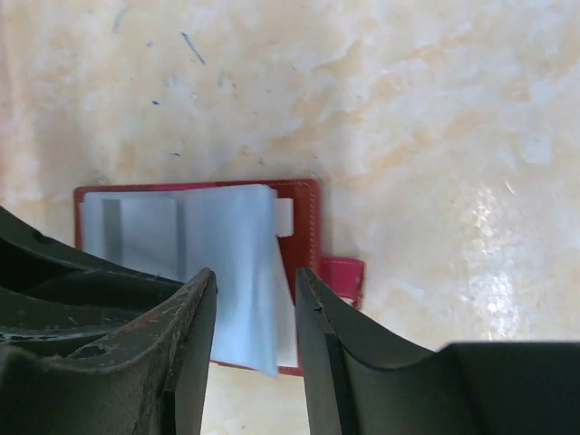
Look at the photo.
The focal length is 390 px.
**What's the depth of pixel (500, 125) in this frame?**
about 0.190 meters

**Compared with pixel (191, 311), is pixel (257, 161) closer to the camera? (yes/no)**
no

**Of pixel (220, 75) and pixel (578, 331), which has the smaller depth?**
pixel (578, 331)

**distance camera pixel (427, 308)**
about 0.202 meters

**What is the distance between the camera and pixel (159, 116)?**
about 0.232 meters

